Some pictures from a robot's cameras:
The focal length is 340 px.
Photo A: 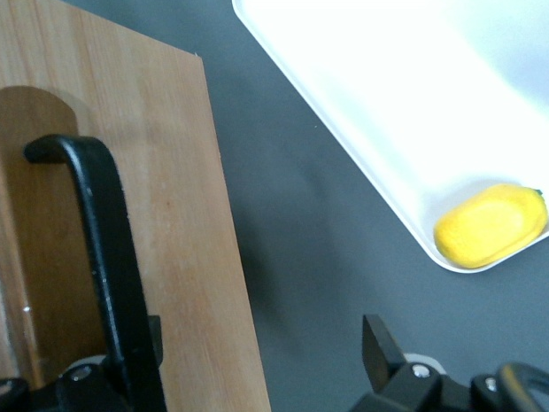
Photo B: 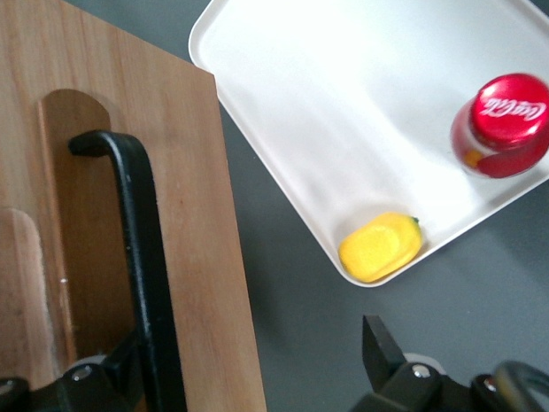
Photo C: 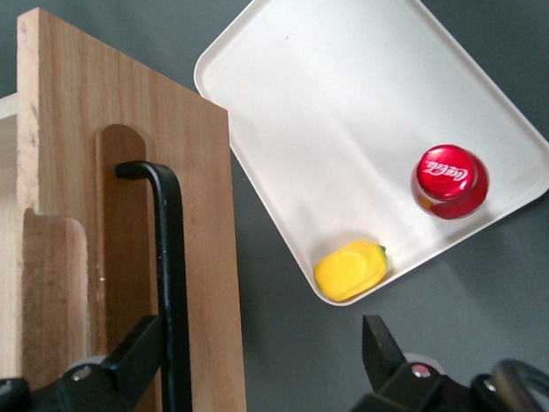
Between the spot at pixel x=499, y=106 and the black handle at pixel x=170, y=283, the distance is 34.6 cm.
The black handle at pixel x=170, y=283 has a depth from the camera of 14.6 cm.
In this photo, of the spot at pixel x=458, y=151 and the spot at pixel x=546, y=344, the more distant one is the spot at pixel x=546, y=344.
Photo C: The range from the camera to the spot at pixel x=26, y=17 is 14.5 cm.
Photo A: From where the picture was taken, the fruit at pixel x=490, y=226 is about 24.9 cm away.
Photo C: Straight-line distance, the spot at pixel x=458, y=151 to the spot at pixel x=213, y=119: 15.6 cm.
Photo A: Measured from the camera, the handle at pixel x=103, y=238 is 10.5 cm away.
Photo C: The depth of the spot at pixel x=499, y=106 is 32.6 cm.
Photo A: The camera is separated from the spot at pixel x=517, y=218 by 24.0 cm.
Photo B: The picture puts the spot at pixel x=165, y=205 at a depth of 18.1 cm.
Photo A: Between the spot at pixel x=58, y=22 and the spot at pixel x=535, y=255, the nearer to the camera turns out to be the spot at pixel x=58, y=22.
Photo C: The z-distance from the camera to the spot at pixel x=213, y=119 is 24.0 cm.
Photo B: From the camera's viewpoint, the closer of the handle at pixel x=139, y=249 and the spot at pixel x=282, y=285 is the handle at pixel x=139, y=249.
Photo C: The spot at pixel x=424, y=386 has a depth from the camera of 8.8 cm.
